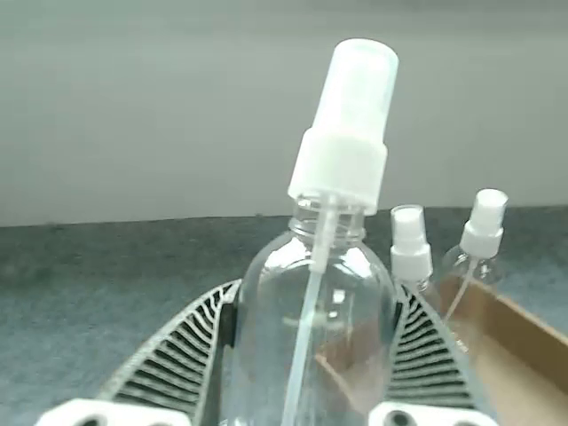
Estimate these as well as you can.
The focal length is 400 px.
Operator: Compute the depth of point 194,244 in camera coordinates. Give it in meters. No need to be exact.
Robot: It's roughly 0.44 meters from the lens.
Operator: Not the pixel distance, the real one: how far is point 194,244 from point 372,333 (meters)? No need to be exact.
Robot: Approximately 0.36 meters.
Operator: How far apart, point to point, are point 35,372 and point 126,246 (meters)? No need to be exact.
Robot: I get 0.16 meters.
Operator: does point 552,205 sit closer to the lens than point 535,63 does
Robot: No
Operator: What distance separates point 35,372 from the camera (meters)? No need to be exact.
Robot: Maybe 0.32 meters.
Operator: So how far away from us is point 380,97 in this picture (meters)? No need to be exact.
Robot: Roughly 0.11 meters.
